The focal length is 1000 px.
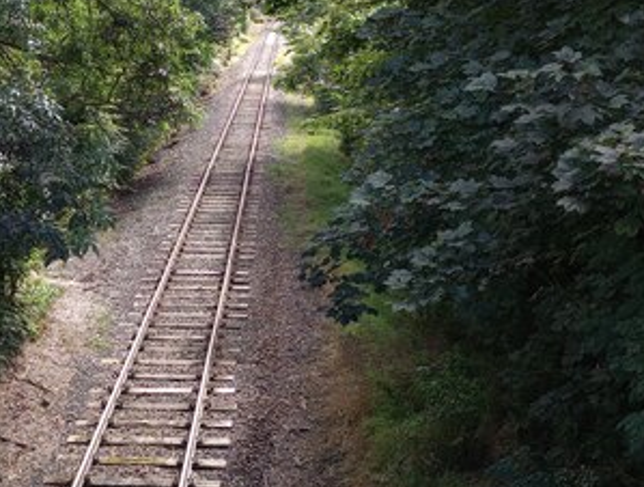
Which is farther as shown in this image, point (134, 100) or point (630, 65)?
point (134, 100)

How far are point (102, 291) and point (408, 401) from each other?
752cm

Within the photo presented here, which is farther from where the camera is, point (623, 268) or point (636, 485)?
point (636, 485)

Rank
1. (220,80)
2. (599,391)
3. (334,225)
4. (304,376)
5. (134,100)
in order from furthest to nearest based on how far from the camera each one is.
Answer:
(220,80) → (134,100) → (304,376) → (599,391) → (334,225)

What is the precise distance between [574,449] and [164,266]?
1146 cm

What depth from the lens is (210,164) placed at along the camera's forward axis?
27642mm

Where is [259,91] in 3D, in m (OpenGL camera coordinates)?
(-2.80, 6.75, -44.12)

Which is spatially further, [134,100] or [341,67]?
[134,100]

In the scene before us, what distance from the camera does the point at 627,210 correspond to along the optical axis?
202 inches

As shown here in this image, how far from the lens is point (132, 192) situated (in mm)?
25288

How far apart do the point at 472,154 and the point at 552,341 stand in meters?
2.17

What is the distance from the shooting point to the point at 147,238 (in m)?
20.8

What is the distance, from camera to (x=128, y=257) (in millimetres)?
19572

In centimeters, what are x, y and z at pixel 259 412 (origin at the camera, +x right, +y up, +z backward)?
(-82, -220, -1297)

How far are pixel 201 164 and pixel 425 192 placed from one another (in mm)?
22727

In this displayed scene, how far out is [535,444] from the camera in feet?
30.7

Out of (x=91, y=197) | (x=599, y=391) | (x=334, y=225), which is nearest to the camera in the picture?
(x=334, y=225)

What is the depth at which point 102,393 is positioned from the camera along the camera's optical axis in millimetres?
13327

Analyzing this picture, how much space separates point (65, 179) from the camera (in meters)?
8.65

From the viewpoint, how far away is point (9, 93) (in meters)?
8.88

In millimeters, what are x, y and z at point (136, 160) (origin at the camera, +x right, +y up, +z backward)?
(-4996, 2235, -26478)

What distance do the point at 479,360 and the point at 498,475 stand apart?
2.85m

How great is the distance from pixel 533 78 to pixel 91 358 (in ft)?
36.3
